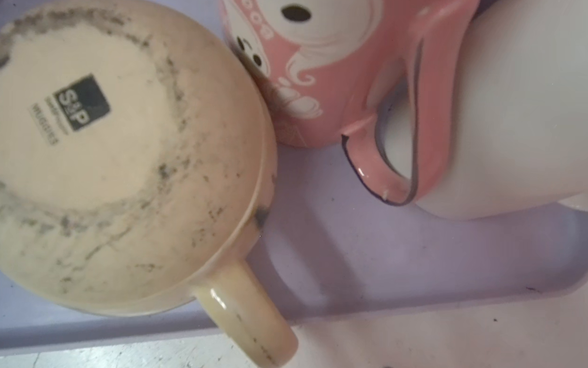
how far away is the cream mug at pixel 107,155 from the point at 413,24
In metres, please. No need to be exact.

0.09 m

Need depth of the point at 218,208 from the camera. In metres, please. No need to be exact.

0.09 m

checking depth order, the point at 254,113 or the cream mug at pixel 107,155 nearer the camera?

the cream mug at pixel 107,155

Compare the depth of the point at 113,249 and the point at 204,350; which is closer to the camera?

the point at 113,249

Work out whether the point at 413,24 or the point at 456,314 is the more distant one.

the point at 456,314

